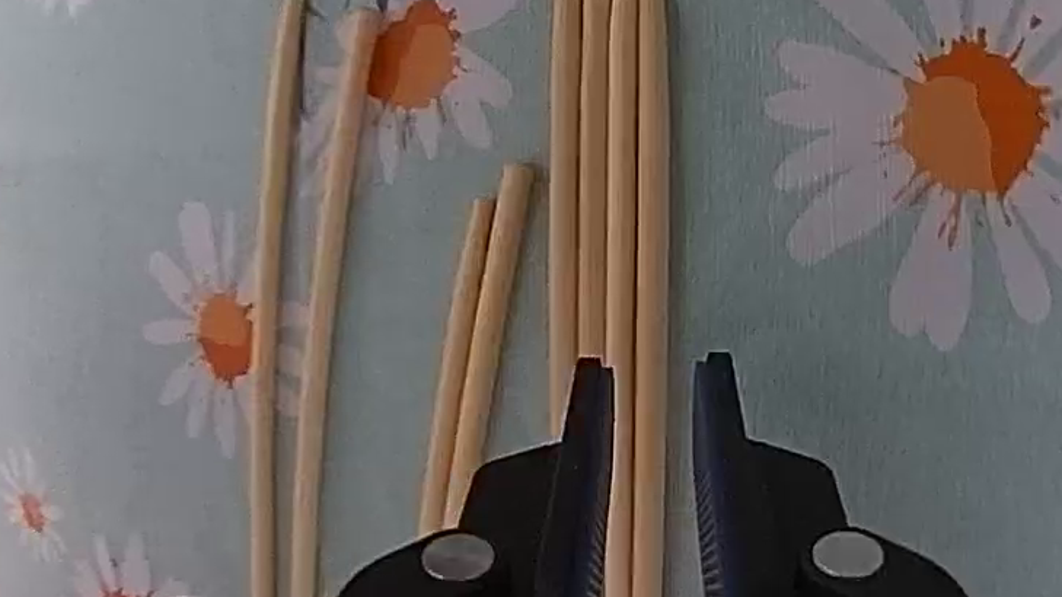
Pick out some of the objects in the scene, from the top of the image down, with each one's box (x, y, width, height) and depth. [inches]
1. wooden chopstick: [443, 163, 92, 364], 6.0 in
2. wooden chopstick: [417, 198, 77, 338], 6.1 in

